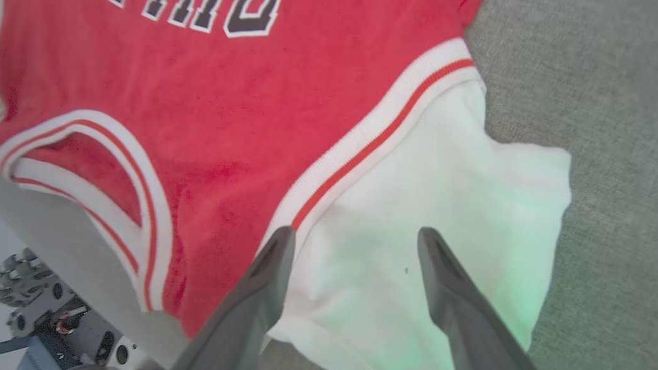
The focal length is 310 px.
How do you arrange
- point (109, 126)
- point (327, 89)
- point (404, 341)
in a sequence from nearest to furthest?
point (404, 341), point (327, 89), point (109, 126)

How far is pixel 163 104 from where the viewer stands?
7.25 inches

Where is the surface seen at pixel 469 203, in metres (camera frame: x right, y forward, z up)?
(0.057, 0.122, -0.007)

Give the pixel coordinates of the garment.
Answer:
(201, 81)

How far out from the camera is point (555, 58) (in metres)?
0.12

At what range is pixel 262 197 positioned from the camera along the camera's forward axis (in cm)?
15.7

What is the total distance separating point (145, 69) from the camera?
0.625 ft

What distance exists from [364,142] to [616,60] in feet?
0.35

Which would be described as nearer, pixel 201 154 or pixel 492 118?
pixel 492 118

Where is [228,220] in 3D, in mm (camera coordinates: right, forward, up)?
(-50, 161, -18)

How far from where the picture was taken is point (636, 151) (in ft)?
0.36

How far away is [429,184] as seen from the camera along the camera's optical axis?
5.05 inches

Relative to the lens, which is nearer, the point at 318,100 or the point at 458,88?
the point at 458,88

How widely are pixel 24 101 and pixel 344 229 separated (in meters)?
0.24

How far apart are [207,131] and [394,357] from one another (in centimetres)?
14.4

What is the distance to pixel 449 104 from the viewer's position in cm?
12.8

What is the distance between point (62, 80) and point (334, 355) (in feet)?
0.77

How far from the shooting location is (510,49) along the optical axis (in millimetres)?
132
